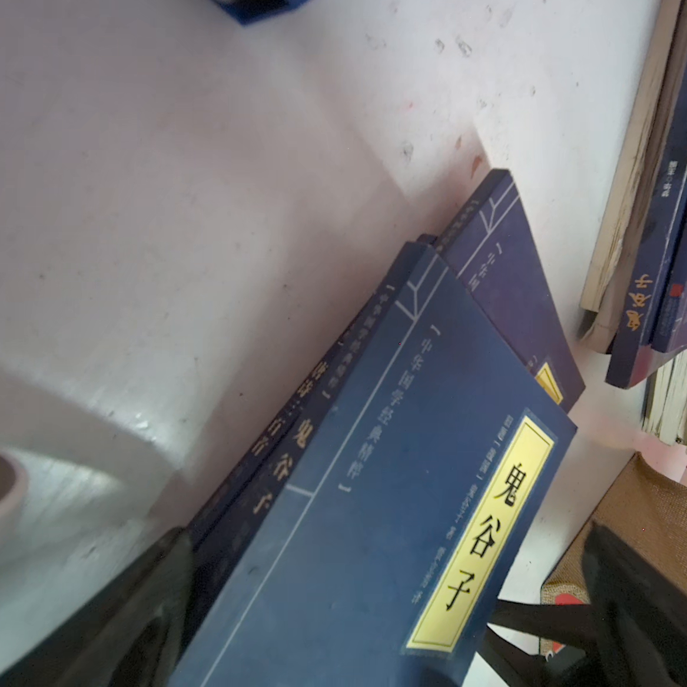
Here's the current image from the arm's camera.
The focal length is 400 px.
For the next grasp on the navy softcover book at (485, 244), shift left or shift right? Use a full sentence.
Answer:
For alignment with the navy softcover book at (485, 244), the direction of travel is right.
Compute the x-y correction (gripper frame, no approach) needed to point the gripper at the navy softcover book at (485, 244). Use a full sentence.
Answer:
The in-plane displacement from the gripper axis to the navy softcover book at (485, 244) amounts to 34 millimetres right and 52 millimetres up.
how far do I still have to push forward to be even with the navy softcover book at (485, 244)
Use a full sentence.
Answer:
Along where the gripper points, the separation between its tips and the navy softcover book at (485, 244) is 68 millimetres.
